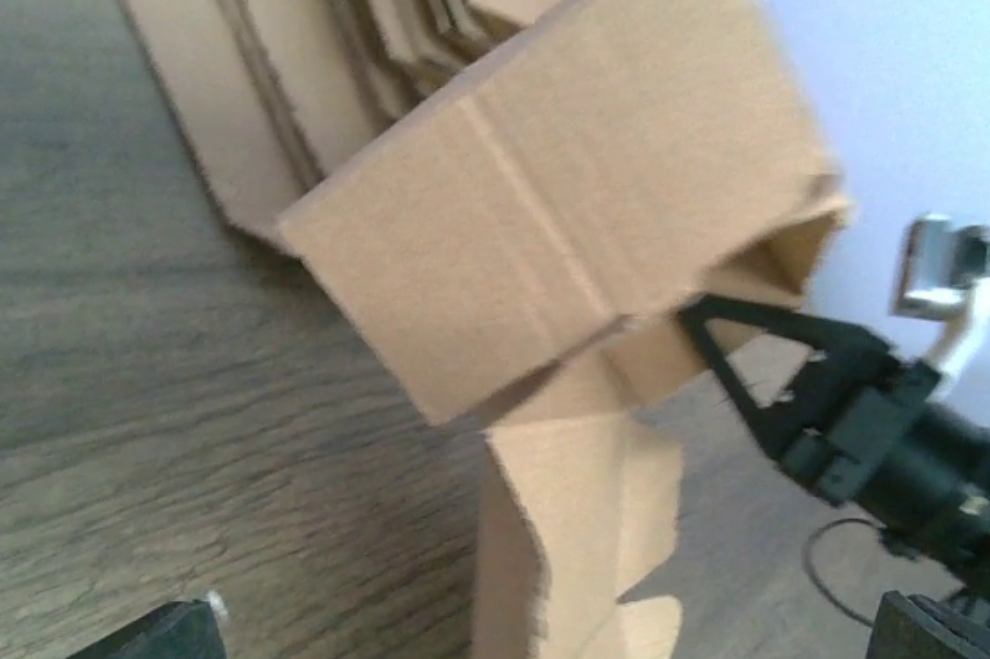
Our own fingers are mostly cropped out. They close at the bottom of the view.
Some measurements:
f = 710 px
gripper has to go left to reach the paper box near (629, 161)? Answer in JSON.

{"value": false}

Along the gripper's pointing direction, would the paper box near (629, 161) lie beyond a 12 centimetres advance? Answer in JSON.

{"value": false}

